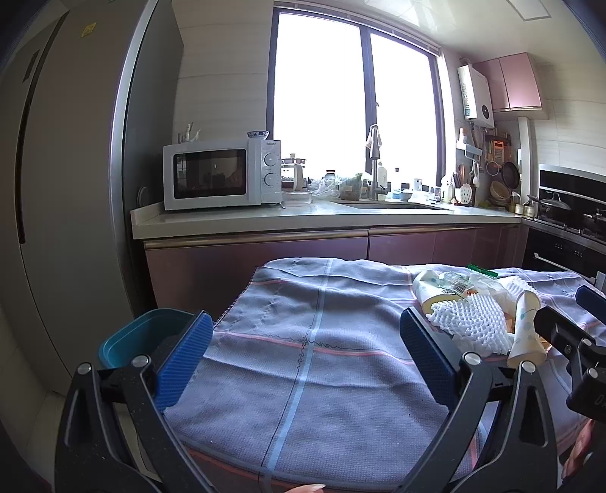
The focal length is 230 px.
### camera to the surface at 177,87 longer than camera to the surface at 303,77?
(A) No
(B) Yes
(A) No

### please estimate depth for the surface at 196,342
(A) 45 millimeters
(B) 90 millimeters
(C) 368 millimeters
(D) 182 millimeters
(B) 90 millimeters

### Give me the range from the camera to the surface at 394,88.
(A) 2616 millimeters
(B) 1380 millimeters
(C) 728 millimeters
(B) 1380 millimeters

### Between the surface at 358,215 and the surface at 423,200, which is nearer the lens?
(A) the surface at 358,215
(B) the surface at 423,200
(A) the surface at 358,215

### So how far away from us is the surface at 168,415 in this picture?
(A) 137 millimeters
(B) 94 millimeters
(A) 137 millimeters

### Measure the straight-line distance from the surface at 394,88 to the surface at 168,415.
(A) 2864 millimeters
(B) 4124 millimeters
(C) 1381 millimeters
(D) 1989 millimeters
(D) 1989 millimeters

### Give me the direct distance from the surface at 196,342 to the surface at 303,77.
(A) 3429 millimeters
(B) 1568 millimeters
(B) 1568 millimeters

